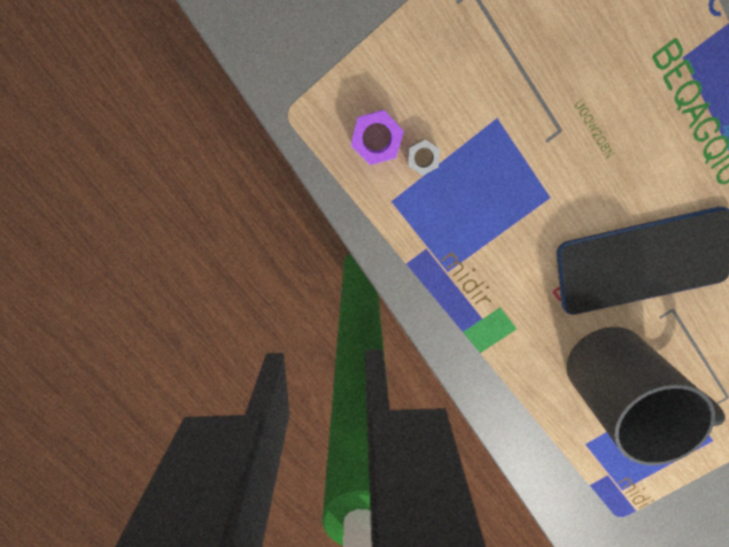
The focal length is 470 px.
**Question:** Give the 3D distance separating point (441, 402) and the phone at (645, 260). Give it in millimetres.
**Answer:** 1131 millimetres

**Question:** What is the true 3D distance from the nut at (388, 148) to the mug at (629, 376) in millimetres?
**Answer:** 282 millimetres

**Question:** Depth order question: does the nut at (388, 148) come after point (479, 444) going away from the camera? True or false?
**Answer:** false

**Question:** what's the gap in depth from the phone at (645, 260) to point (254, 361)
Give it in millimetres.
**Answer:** 987 millimetres

